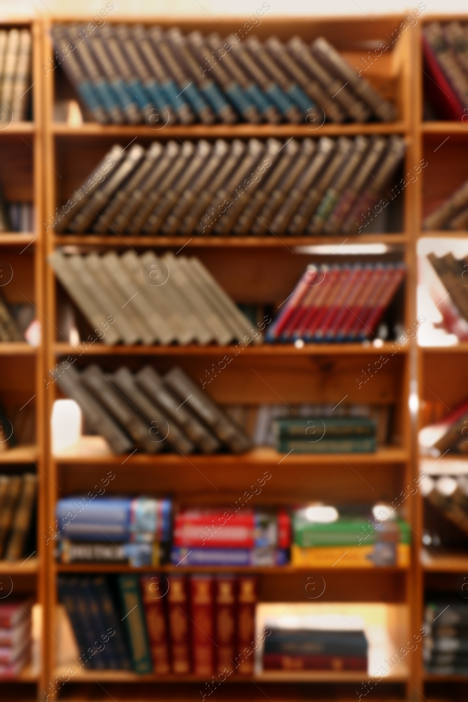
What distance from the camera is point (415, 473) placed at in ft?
5.52

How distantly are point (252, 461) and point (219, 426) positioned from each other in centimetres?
15

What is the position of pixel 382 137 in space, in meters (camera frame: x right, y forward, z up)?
(0.48, 1.68, 0.70)

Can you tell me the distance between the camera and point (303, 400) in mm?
1907

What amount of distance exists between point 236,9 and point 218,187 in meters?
0.82

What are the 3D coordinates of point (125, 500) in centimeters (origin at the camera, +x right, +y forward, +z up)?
(-36, 171, -49)

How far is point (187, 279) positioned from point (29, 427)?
2.68ft

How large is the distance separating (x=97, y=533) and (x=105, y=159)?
1189mm

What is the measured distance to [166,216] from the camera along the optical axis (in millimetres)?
1662

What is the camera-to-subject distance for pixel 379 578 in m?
1.93

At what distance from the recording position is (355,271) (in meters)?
1.64

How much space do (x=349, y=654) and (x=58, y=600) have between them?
0.99 metres

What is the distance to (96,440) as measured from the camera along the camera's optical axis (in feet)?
6.09

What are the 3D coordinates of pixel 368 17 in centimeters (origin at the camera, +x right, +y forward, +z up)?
(43, 165, 107)

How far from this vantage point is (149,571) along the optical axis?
168 centimetres

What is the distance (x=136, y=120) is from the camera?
1.66m

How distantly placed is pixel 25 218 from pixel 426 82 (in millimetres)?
1479

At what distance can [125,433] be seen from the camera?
167 centimetres
